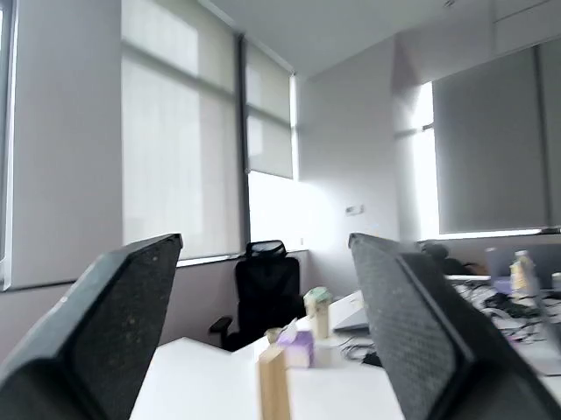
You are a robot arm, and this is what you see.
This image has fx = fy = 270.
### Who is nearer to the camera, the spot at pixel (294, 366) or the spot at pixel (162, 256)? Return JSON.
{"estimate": "spot at pixel (162, 256)"}

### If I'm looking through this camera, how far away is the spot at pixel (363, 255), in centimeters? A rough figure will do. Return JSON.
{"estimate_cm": 9}

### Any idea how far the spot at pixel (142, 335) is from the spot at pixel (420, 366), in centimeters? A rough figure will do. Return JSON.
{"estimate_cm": 7}

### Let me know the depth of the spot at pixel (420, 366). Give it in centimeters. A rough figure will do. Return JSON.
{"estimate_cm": 6}

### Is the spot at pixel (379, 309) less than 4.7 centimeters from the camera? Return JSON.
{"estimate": false}

